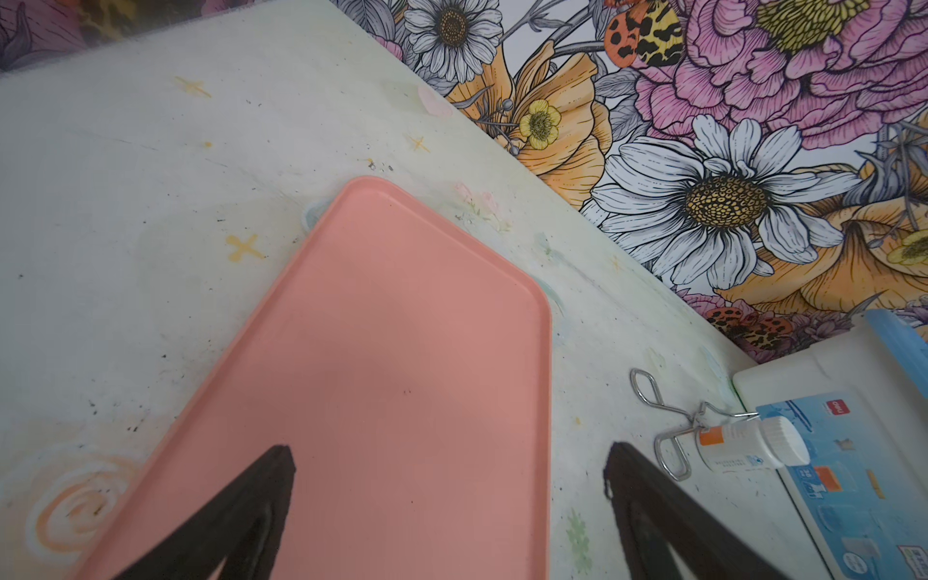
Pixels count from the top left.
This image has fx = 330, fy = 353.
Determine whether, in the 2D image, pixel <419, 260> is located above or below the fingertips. Above
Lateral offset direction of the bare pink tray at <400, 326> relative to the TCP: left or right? Left
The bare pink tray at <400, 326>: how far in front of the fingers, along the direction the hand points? Approximately 0.145 m
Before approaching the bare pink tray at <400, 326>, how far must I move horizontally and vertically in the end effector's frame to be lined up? Left by 0.041 m and down by 0.053 m
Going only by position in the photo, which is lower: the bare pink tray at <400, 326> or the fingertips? The fingertips
